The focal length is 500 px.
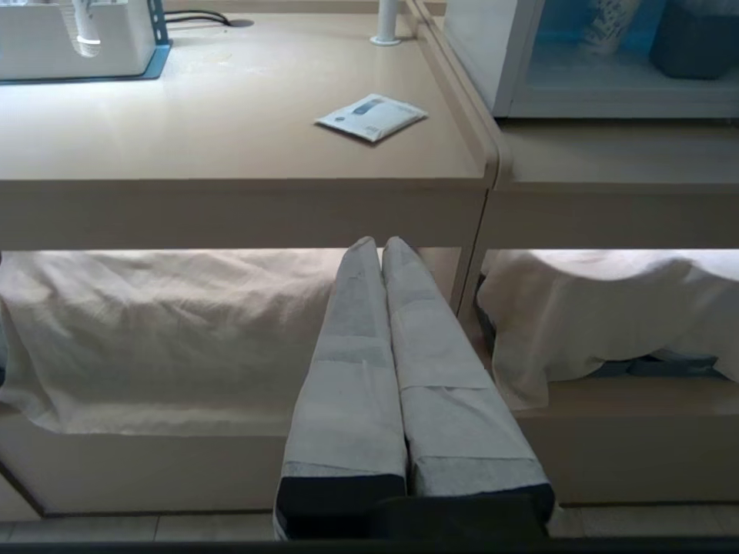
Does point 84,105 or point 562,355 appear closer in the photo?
point 84,105

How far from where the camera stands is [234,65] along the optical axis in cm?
81.2

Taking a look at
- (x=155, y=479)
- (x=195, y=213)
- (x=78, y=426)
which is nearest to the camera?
(x=195, y=213)

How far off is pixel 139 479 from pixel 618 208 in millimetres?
989

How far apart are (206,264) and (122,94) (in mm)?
305

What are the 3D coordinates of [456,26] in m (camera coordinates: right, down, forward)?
(0.138, -0.402, 0.821)

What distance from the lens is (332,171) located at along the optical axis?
565mm

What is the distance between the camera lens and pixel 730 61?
0.668 metres

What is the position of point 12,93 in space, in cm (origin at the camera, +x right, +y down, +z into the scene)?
(-52.1, -26.8, 70.0)

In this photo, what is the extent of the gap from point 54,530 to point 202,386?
0.593m

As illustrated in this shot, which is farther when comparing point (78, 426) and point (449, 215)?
point (78, 426)

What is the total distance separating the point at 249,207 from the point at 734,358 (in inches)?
35.51

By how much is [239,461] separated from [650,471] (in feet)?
2.850

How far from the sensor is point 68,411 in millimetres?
860

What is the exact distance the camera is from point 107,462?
0.937 m

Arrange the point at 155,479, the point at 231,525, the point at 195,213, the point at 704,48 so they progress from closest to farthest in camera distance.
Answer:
the point at 195,213, the point at 704,48, the point at 155,479, the point at 231,525

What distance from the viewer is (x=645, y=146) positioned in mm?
655

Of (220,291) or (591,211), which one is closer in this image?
(591,211)

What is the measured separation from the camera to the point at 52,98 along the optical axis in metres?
0.691

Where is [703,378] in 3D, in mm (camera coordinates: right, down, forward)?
(651, 199, 1021)

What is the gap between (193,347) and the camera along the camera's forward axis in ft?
2.816

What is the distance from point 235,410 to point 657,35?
860 millimetres

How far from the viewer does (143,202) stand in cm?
55.6
